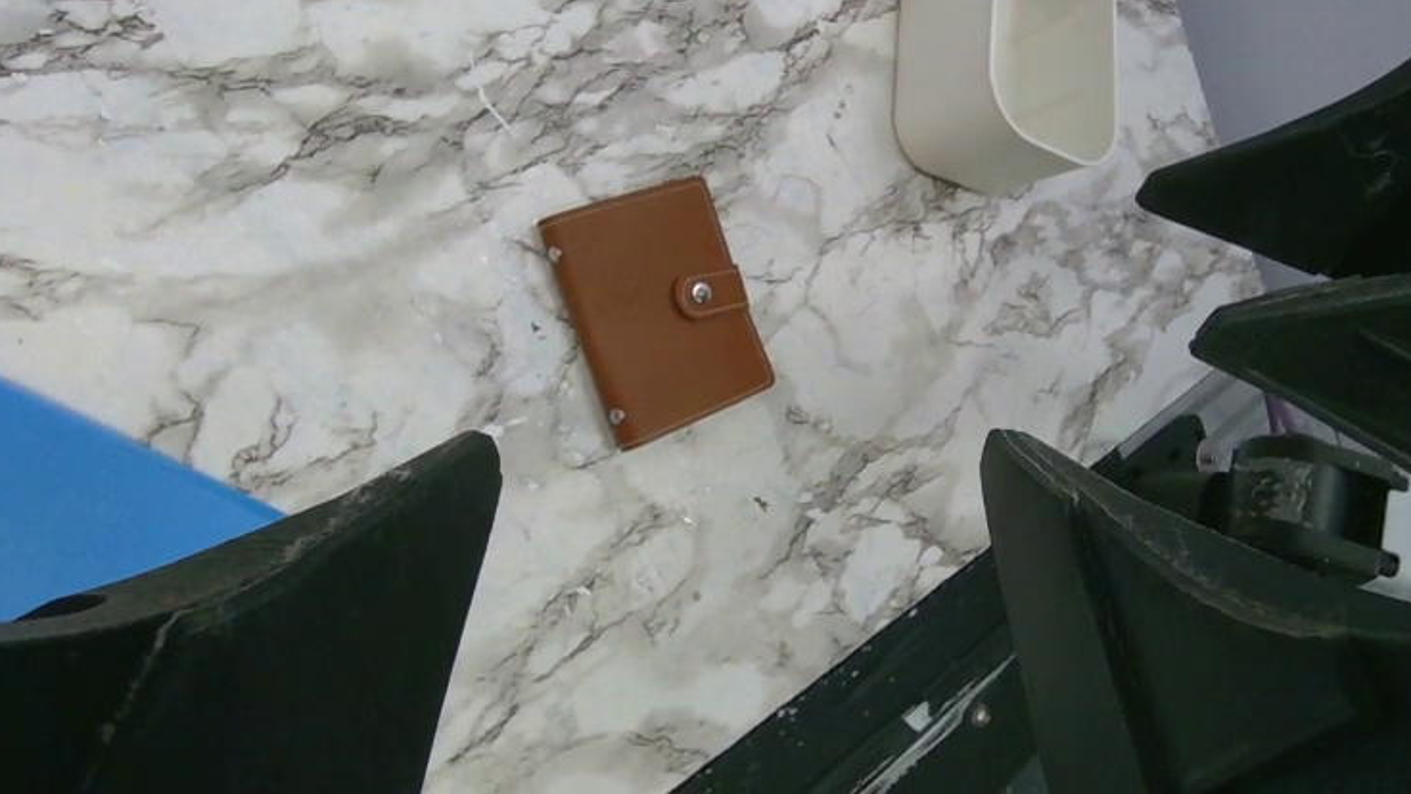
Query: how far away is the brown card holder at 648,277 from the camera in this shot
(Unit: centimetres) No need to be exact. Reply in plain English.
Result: The estimated depth of the brown card holder at 648,277 from the camera is 36 cm.
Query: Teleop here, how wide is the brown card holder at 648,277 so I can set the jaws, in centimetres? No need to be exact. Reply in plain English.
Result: From the image, the width of the brown card holder at 648,277 is estimated at 8 cm.
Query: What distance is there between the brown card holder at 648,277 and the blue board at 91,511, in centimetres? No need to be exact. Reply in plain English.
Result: The distance separating the brown card holder at 648,277 and the blue board at 91,511 is roughly 21 cm.
